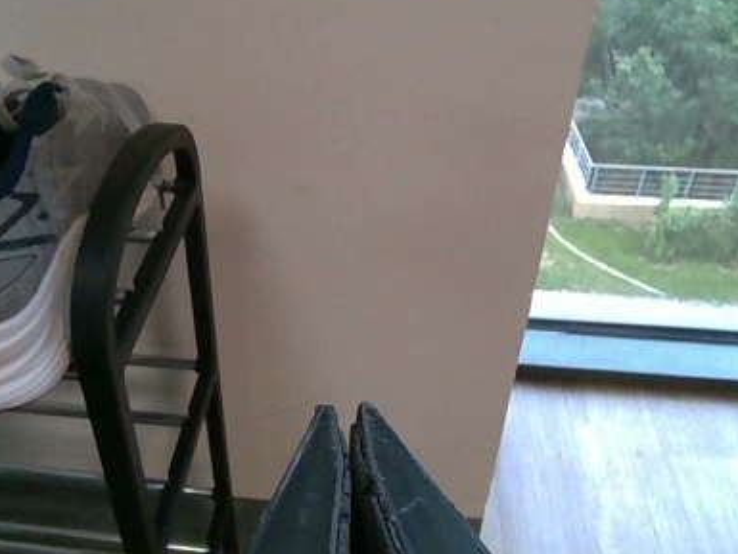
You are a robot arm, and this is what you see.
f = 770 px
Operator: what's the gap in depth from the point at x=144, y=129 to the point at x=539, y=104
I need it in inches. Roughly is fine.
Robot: about 4 inches
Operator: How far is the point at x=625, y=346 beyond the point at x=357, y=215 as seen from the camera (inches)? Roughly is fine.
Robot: about 24 inches
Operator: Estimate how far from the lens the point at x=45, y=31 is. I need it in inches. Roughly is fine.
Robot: about 18 inches
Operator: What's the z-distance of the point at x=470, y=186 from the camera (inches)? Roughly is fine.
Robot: about 21 inches
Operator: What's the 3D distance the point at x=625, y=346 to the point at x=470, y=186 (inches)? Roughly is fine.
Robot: about 28 inches
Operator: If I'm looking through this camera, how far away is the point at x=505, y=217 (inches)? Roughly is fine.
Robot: about 22 inches
